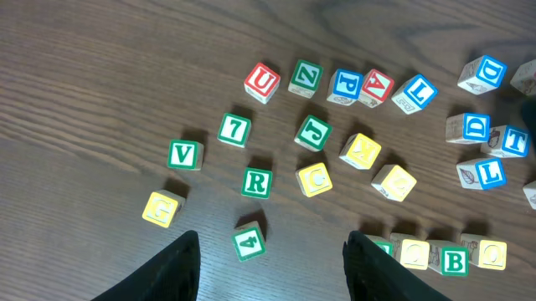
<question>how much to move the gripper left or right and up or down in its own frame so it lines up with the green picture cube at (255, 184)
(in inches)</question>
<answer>The gripper should go 0.6 inches left and 3.4 inches down.</answer>
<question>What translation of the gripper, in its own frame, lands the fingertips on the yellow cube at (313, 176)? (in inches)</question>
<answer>The fingertips will meet the yellow cube at (313, 176) after a gripper-frame move of 1.9 inches right, 3.2 inches down and 7.0 inches forward.</answer>
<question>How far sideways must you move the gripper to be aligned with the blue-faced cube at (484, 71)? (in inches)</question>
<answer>Looks like 9.6 inches right.</answer>
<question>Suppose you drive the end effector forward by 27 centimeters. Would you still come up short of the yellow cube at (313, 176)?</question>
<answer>no</answer>
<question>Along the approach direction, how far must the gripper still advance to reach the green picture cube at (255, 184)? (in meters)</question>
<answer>About 0.173 meters along the axis.</answer>
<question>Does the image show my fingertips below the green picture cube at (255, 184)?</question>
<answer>Yes.</answer>
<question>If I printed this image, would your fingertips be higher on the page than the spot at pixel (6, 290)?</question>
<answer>Yes.</answer>
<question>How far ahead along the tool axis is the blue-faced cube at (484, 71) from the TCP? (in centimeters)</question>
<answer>24.5 centimeters.</answer>
